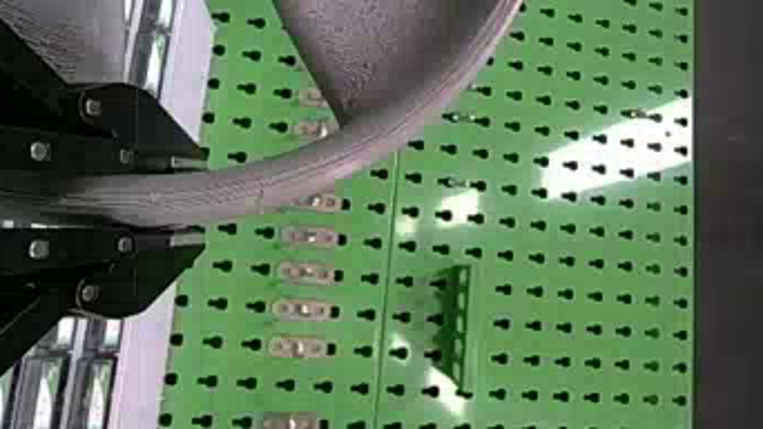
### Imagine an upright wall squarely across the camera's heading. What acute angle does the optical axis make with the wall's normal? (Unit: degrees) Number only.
80

